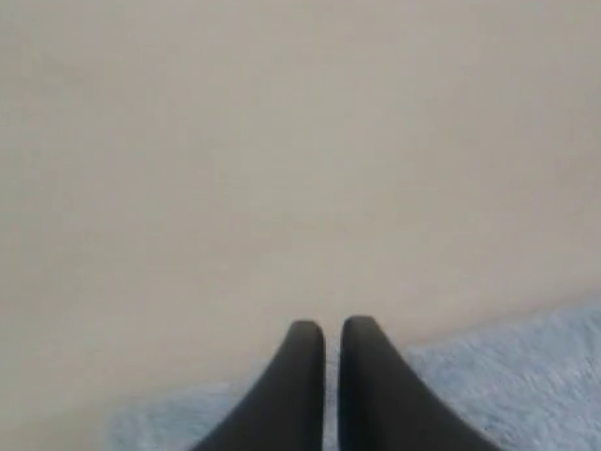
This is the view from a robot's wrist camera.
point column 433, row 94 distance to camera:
29.2 cm
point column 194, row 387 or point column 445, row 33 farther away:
point column 445, row 33
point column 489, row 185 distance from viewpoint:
27.2 cm
